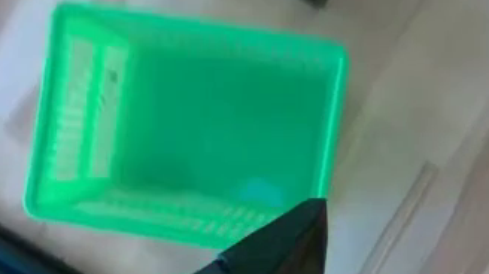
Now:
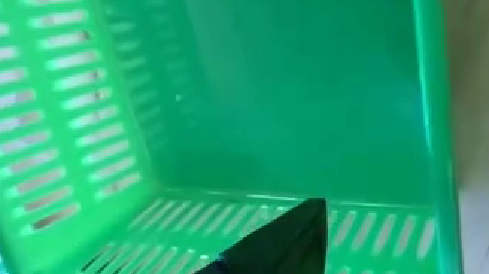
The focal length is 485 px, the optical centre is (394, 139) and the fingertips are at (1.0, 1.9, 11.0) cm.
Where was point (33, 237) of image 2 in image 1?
[53, 181]
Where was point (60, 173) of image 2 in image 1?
[78, 153]
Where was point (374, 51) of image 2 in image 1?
[290, 132]
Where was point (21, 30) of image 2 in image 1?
[97, 65]
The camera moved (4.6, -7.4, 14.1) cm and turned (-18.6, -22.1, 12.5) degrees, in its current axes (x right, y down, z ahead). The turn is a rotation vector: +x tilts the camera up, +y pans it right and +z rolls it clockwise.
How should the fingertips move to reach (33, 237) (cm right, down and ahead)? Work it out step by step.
Match in image 1: (53, 181)
Lens distortion: small
Without the rotation = (53, 181) rotated by (18.6, 22.1, -12.5) degrees = (279, 71)
Parallax in x = 279 - 33 = 246 px
Pixels from centre = 279 - 394 = -115 px
Depth = (focal length * move right - pixels from centre * move ahead) / parallax = (485 * 4.6 - (-115) * 14.1) / 246 = (2231 - (-1621.5)) / 246 = 3852.5 / 246 = 15.7 cm
Right of the camera ≈ -11.9 cm
Down from the camera ≈ 3.2 cm
From the fingertips = (right, down, depth) - fingertips = (-11.9, 3.2, 15.7) - (1.0, 1.9, 11.0) = (-12.9, 1.3, 4.7) cm
Between the fingers? no
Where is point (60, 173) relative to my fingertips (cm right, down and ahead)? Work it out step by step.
Match in image 1: (78, 153)
Lens distortion: small
Without the rotation = (78, 153) rotated by (18.6, 22.1, -12.5) degrees = (288, 43)
Parallax in x = 288 - 60 = 228 px
Pixels from centre = 288 - 394 = -106 px
Depth = (focal length * move right - pixels from centre * move ahead) / parallax = (485 * 4.6 - (-106) * 14.1) / 228 = (2231 - (-1494.6)) / 228 = 3725.6 / 228 = 16.3 cm
Right of the camera ≈ -11.4 cm
Down from the camera ≈ 1.2 cm
From the fingertips = (right, down, depth) - fingertips = (-11.4, 1.2, 16.3) - (1.0, 1.9, 11.0) = (-12.4, -0.7, 5.3) cm
Between the fingers? no
